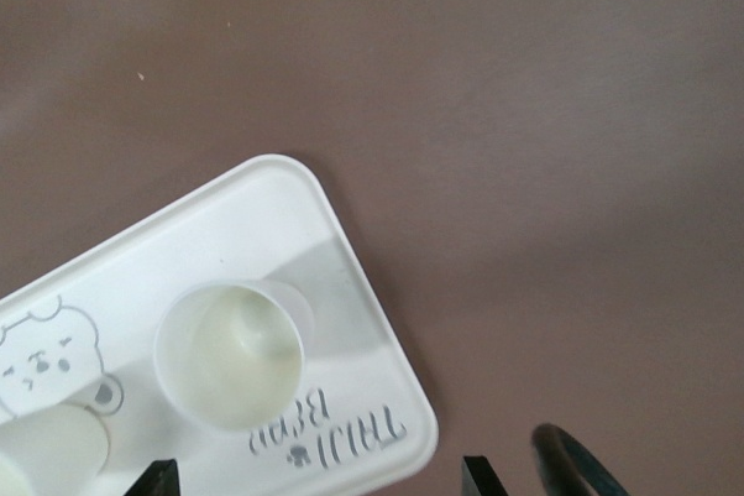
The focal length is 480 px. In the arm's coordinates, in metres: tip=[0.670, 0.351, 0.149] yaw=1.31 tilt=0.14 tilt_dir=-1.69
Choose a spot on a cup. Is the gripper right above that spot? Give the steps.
Cup: at (231, 343)
Where the gripper would land: (363, 351)
Gap right in the picture: about -0.082 m
Gap up in the picture: about 0.008 m
Picture right, in the arm's axes = (cos(yaw), sin(yaw)) = (cos(1.31), sin(1.31)) = (0.258, 0.966)
Picture up, in the arm's axes = (-sin(yaw), cos(yaw)) = (-0.966, 0.258)
Move = gap right * picture right + gap up * picture up = -0.082 * (0.258, 0.966) + 0.008 * (-0.966, 0.258) = (-0.029, -0.077) m
New position = tip + move = (0.670, 0.351) + (-0.029, -0.077) = (0.641, 0.274) m
Length of the move = sqrt((-0.029)^2 + (-0.077)^2) = 0.082 m
Lined up (within 0.02 m)? 0.082 >= 0.02, so no
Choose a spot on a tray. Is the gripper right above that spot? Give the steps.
Tray: at (69, 337)
Where the gripper would land: (363, 351)
Gap right in the picture: about -0.205 m
Gap up in the picture: about 0.007 m
Picture right, in the arm's axes = (cos(yaw), sin(yaw)) = (cos(1.31), sin(1.31)) = (0.258, 0.966)
Picture up, in the arm's axes = (-sin(yaw), cos(yaw)) = (-0.966, 0.258)
Move = gap right * picture right + gap up * picture up = -0.205 * (0.258, 0.966) + 0.007 * (-0.966, 0.258) = (-0.060, -0.196) m
New position = tip + move = (0.670, 0.351) + (-0.060, -0.196) = (0.610, 0.155) m
Length of the move = sqrt((-0.060)^2 + (-0.196)^2) = 0.205 m
Lined up (within 0.02 m)? 0.205 >= 0.02, so no
